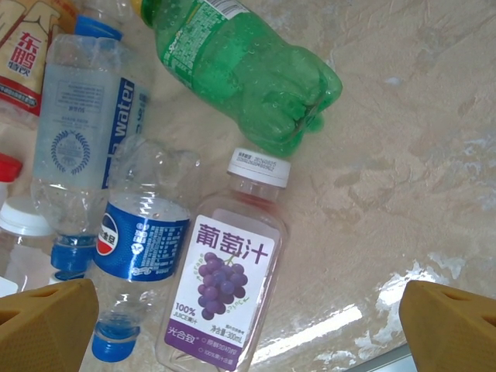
(1) After a left-right flip of the picture, where would the blue-labelled bottle at 153,177 sit relative to the green bottle at 267,83: right or left?
Solution: Right.
(2) Would pushing the green bottle at 267,83 away from the blue-labelled bottle at 153,177 send it rightward in this image?
Solution: Yes.
(3) In standard image coordinates, where y grows downward, which of the green bottle at 267,83 or the grape juice bottle at 219,297 has the smaller y value?
Solution: The green bottle.
